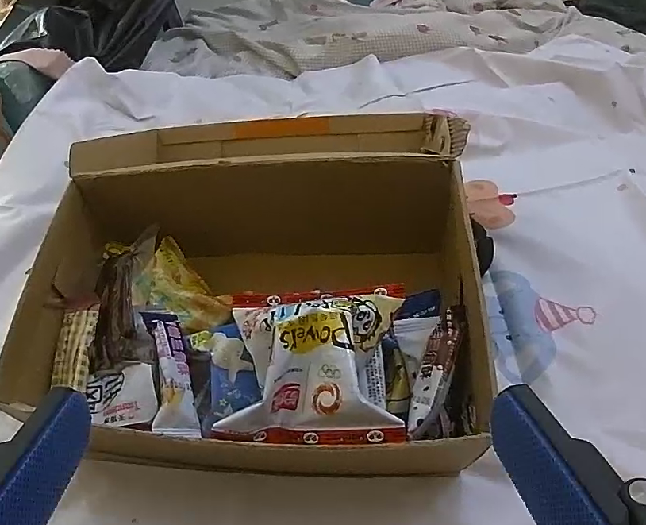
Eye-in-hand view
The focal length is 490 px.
- Estimate the camera's range to the spot at pixel 347,103.
[A] 42.6 centimeters
[B] 78.9 centimeters
- B
- I'm checking: the spot at pixel 43,472 further than 3.8 centimeters from the camera?
[A] Yes
[B] No
- A
- What's the 3D distance the spot at pixel 602,339 to the spot at pixel 71,49?
[A] 24.9 centimeters
[B] 45.7 centimeters
[C] 13.6 centimeters
[D] 83.7 centimeters
- D
- checking depth order, the spot at pixel 602,339 or the spot at pixel 71,49 nearer the camera?
[A] the spot at pixel 602,339
[B] the spot at pixel 71,49
- A
- Please give distance of the spot at pixel 155,123 from the spot at pixel 490,106.
[A] 15.4 centimeters
[B] 49.7 centimeters
[C] 27.7 centimeters
[D] 89.3 centimeters
- B
- the depth at the spot at pixel 155,123?
[A] 68.8 centimeters
[B] 133.8 centimeters
- A
- How far does the spot at pixel 74,134 sit from the spot at pixel 347,103?
[A] 30.9 centimeters
[B] 44.0 centimeters
[C] 62.5 centimeters
[D] 88.8 centimeters
- B
